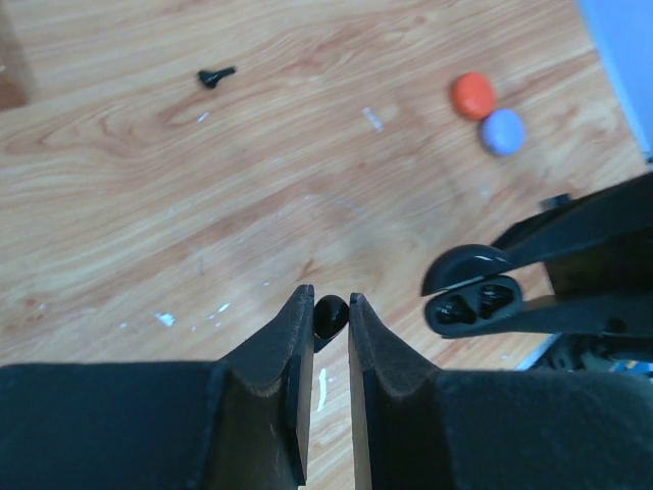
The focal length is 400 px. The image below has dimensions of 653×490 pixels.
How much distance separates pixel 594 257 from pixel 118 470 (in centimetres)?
23.4

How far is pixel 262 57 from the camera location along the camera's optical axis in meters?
0.343

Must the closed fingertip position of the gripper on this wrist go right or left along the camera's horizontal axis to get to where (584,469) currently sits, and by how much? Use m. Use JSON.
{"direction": "right", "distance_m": 0.019}

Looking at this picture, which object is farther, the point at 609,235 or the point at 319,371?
the point at 319,371

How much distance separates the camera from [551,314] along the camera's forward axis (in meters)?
0.193

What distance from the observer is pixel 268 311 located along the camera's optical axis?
0.322 m

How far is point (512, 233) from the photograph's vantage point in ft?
0.774

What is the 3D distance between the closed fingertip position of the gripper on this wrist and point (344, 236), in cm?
20.8

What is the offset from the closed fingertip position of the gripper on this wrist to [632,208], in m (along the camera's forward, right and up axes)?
(0.018, 0.128, 0.035)

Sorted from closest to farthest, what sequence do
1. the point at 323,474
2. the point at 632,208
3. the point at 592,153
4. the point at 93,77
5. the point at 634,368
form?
the point at 632,208 < the point at 93,77 < the point at 323,474 < the point at 634,368 < the point at 592,153

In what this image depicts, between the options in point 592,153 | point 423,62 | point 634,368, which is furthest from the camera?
point 592,153

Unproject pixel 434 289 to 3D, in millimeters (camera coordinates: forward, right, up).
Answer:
(183, 47, -19)

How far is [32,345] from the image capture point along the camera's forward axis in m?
0.258

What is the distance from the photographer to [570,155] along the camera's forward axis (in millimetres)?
489

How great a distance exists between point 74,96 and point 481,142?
14.82 inches

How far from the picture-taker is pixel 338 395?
0.338 meters

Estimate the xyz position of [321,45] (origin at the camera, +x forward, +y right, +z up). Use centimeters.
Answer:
(36.6, -1.0, 18.8)

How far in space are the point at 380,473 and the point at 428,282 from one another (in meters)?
0.131

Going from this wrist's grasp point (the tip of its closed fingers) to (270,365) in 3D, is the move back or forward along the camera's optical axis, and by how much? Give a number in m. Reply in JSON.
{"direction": "back", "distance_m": 0.072}

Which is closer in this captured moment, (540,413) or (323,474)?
(540,413)

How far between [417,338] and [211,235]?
208 millimetres

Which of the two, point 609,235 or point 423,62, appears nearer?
point 609,235

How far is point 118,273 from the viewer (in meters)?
0.283

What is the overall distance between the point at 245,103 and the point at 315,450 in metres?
0.293

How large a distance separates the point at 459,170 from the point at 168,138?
0.281 metres

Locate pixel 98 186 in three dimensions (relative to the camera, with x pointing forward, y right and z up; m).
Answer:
(0.283, -0.168, 0.045)

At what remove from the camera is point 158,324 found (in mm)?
289
